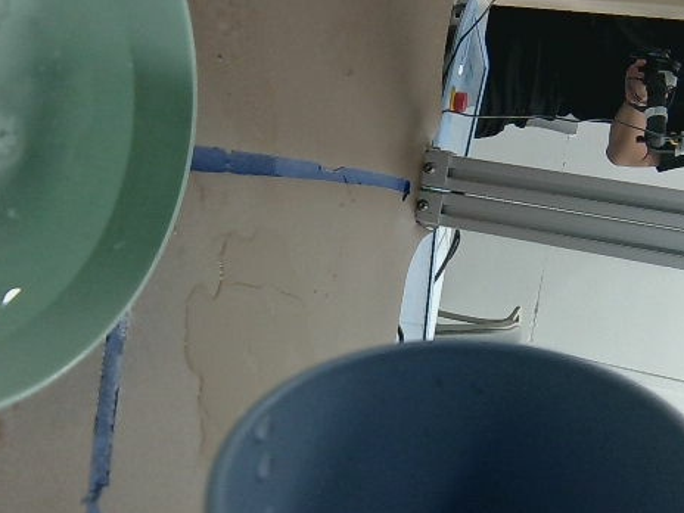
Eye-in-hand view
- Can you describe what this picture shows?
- A green dish and a blue cup-like container are seen close up over a brown tabletop with strips of blue tape, with a metal beam and part of a person in the background.
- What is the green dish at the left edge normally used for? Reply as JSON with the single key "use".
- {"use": "holding or serving food"}
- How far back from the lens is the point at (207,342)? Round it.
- 0.31 meters
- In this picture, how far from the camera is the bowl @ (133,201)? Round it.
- 0.19 meters
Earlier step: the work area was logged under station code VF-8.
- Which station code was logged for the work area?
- VF-8
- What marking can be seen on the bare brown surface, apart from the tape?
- Thin, irregular stain lines
